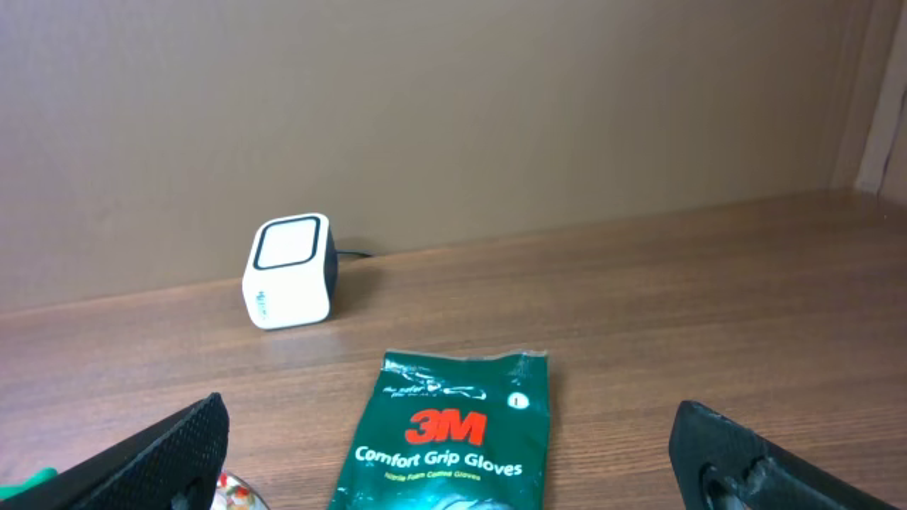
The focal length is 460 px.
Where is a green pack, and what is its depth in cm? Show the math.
Position in the image: (448, 451)
Edges: (356, 430), (547, 430)
Apparent size = 547 − 356 = 191 px
True size ≈ 13.4 cm
Depth = focal length × true size ÷ apparent size = 460 × 13.4 ÷ 191 = 32.3 cm
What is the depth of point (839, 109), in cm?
57.5
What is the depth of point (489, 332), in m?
0.443
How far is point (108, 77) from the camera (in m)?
0.536
